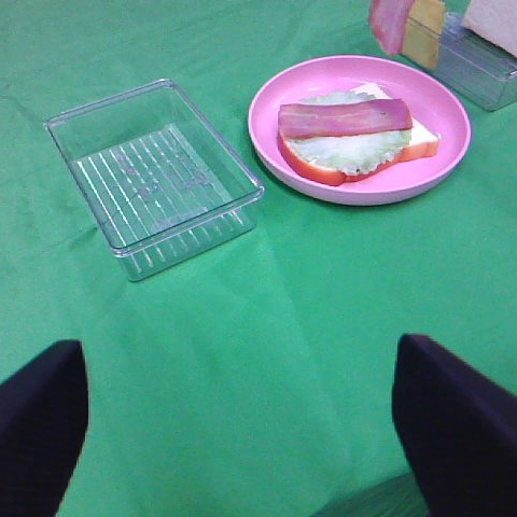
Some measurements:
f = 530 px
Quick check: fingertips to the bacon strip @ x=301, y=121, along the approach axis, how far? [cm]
I'd say 41.6 cm.
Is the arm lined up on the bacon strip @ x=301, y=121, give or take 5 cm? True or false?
False.
